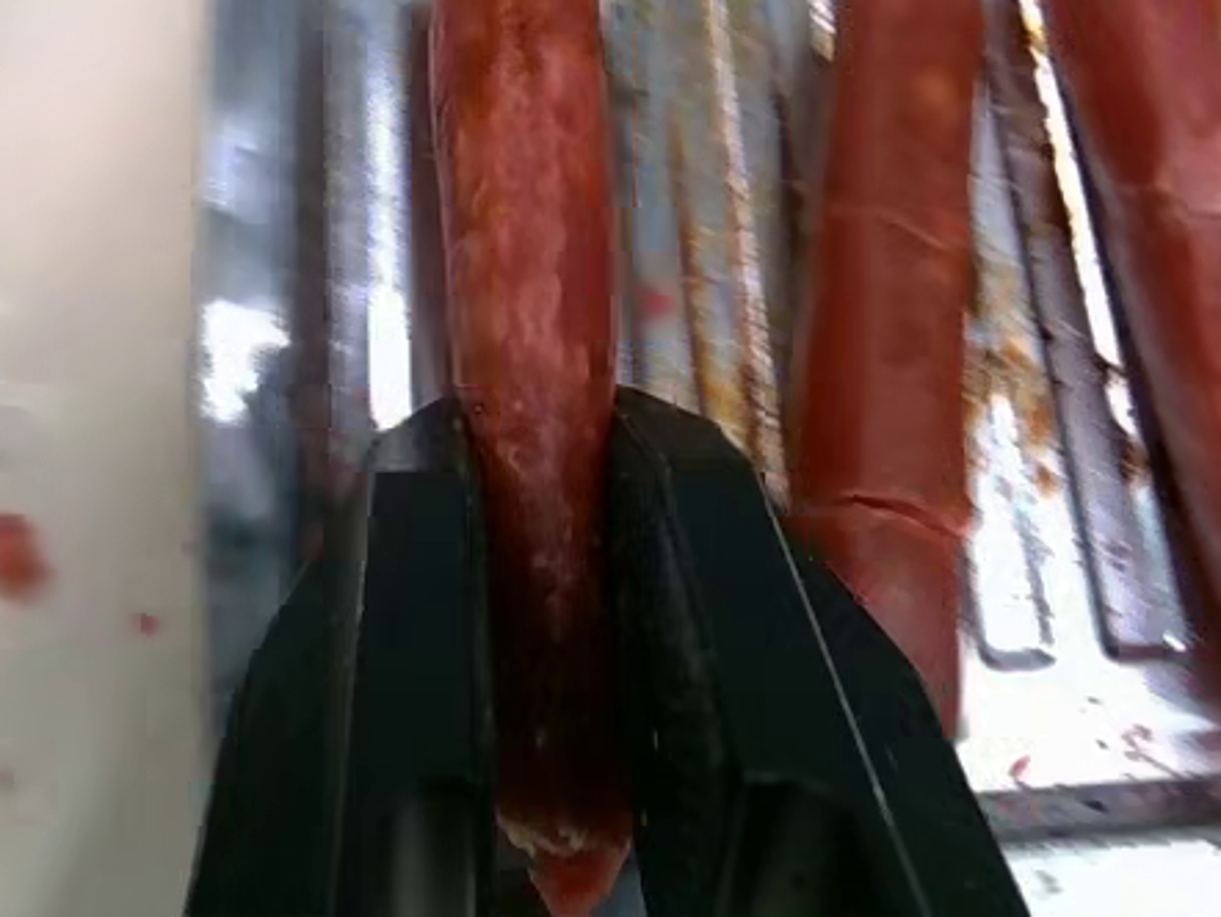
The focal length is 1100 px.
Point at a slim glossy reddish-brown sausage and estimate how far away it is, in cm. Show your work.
Position in the image: (882, 410)
Opposite edges: (812, 315), (966, 319)
Apparent span = sqrt((966 - 812)^2 + (319 - 315)^2) = 154 px
Actual span ≈ 1.4 cm
Depth = focal length * actual span / apparent span = 1100 * 1.4 / 154 = 10.0 cm
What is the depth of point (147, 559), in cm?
11.1
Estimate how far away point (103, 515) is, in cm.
11.3
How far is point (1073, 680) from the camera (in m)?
0.11
